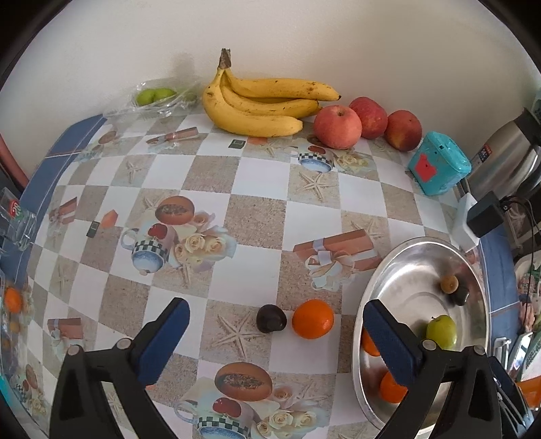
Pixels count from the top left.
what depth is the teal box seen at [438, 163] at Depth: 229 mm.
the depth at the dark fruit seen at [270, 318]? It's roughly 163 mm from the lens.
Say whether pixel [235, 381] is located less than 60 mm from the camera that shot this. No.
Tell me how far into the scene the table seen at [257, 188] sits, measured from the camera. About 250 mm.
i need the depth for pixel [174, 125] Roughly 325 mm from the viewpoint.
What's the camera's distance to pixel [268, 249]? That's 214 mm.
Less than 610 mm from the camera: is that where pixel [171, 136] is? Yes.
